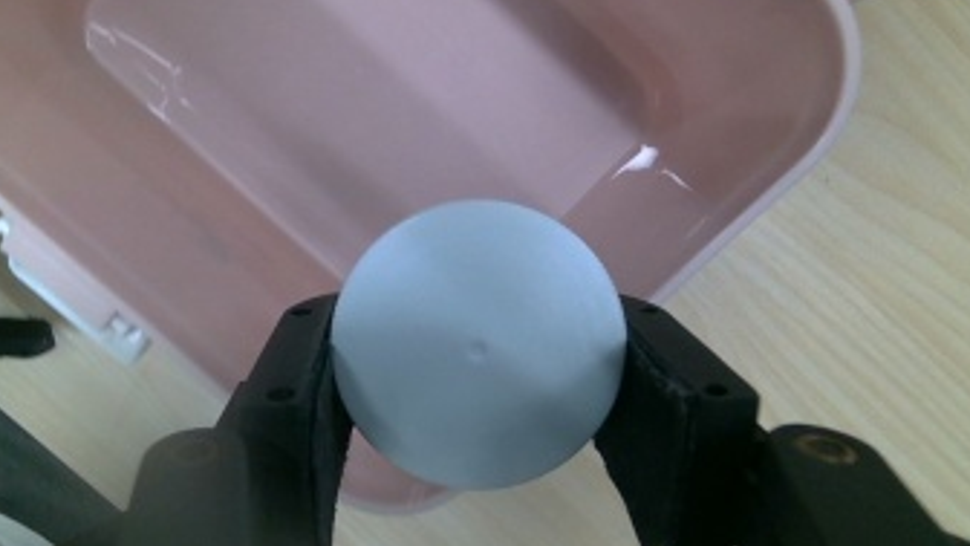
A grasp on the white ball requires a jaw opening of about 0.040 metres.
The white ball sits 0.083 metres from the camera.
